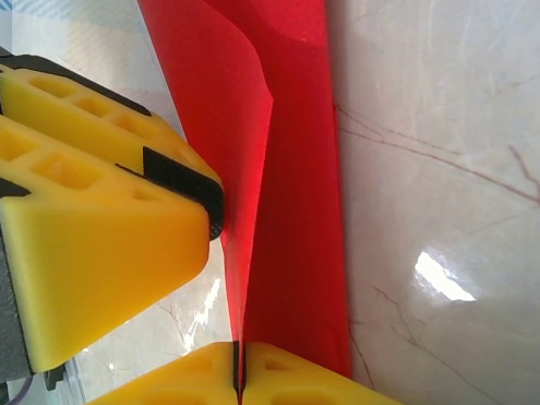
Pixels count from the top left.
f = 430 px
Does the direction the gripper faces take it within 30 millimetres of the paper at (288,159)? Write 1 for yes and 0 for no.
0
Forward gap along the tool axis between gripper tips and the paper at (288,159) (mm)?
13 millimetres
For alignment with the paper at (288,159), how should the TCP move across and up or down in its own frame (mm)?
right: 9 millimetres, then up: 43 millimetres
